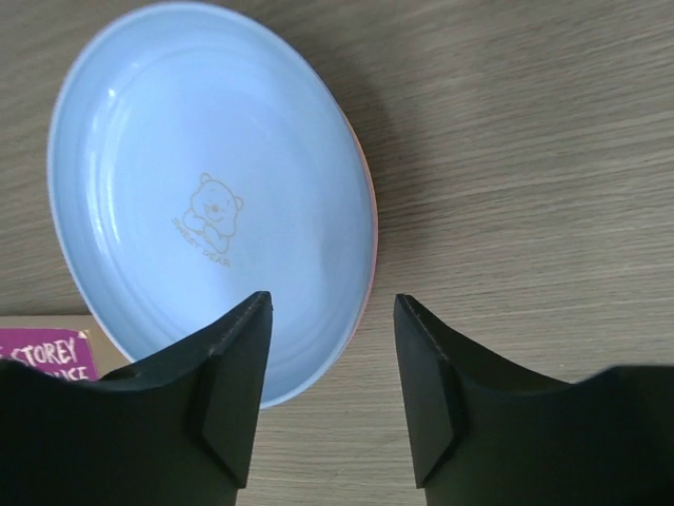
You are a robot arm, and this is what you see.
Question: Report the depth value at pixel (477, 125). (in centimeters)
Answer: 19.5 centimeters

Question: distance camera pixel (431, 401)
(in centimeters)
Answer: 8.8 centimeters

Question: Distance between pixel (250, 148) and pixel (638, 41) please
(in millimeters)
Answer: 180 millimeters

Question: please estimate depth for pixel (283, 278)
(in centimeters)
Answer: 22.1 centimeters

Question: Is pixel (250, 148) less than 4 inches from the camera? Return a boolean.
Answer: False

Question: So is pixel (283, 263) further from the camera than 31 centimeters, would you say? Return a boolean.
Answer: False

